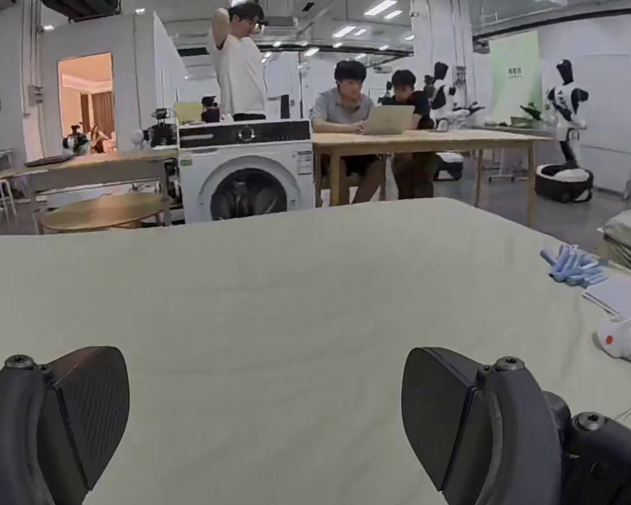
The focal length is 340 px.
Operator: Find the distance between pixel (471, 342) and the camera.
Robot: 42.0 cm
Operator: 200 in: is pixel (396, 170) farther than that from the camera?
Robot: no
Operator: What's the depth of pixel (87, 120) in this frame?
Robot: 505.2 cm
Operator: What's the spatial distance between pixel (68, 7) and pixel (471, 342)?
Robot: 644.7 cm
